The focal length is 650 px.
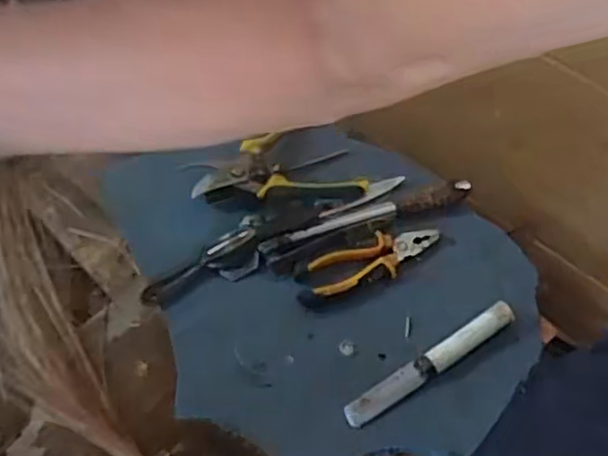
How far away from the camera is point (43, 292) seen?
829 mm

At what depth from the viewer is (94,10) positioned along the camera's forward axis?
289 mm

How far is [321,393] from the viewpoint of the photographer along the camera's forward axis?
0.61 meters

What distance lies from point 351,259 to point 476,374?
163 mm

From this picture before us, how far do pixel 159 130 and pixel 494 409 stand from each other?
1.453ft

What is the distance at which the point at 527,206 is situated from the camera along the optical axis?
0.75m

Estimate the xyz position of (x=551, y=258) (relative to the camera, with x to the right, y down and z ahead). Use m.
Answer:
(0.287, 0.035, 0.765)

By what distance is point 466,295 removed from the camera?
0.67 meters

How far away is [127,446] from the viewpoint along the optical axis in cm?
72.7

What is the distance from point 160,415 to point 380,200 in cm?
35.3

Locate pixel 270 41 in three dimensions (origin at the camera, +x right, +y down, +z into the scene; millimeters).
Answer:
(-16, -88, 308)

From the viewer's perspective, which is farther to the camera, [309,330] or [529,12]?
[309,330]

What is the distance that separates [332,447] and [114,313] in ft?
1.17

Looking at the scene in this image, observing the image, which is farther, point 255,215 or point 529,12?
point 255,215

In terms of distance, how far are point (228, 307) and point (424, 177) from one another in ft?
0.89

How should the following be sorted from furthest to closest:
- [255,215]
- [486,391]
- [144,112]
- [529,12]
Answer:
[255,215] > [486,391] > [144,112] > [529,12]

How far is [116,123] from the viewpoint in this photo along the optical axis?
309 mm

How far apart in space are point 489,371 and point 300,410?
18.6 centimetres

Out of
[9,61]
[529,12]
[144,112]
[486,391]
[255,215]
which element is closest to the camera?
[529,12]

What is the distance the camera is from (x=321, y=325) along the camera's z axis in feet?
2.10

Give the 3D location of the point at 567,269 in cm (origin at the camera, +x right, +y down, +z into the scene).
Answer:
(30.4, 4.8, 76.3)

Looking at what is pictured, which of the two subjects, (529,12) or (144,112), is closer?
(529,12)

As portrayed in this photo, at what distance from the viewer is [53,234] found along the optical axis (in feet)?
2.98
